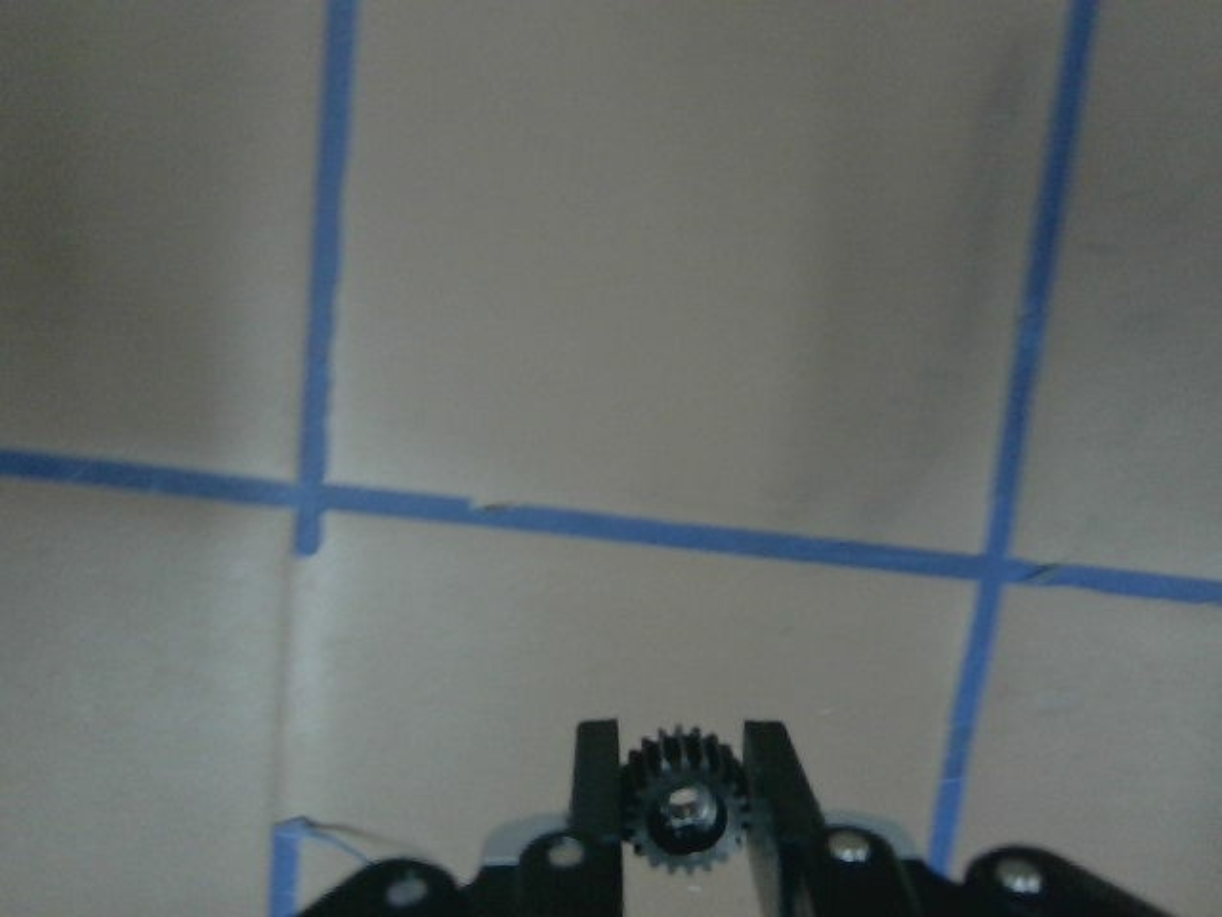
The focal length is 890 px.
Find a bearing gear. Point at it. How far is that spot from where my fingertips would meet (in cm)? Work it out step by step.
Where the fingertips would meet: at (680, 778), depth ≈ 16.0 cm
Bearing gear: at (684, 784), depth ≈ 13.5 cm
Forward = object depth - fingertip depth = 13.5 - 16.0 = -2.5 cm
Right of the fingertips ≈ -0.1 cm
Down from the fingertips ≈ -0.8 cm
Total distance = √(forward² + right² + down²) = √((-2.5)² + (-0.1)² + (-0.8)²) = 2.6 cm
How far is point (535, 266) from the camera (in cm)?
27.6
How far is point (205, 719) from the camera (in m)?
0.293
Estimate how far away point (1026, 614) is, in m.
0.306
